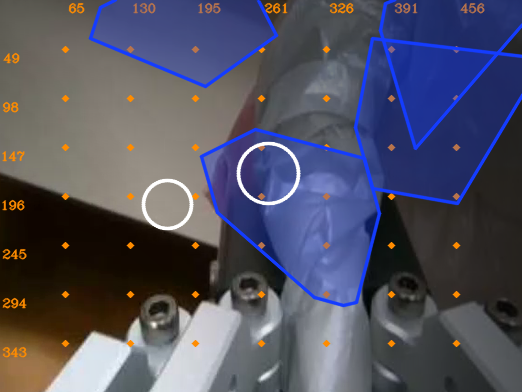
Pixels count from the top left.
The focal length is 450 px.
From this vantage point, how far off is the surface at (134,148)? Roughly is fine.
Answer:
286mm
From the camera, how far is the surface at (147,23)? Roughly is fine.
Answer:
253mm
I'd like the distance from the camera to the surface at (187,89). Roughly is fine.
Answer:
272mm
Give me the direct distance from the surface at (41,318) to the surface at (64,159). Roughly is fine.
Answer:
269mm
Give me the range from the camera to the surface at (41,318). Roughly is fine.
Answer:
498mm
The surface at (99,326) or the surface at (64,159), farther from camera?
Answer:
The surface at (99,326)
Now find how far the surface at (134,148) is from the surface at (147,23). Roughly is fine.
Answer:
62mm
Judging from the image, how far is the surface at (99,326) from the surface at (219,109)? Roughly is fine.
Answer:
330mm
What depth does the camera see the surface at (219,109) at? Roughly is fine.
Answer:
277mm
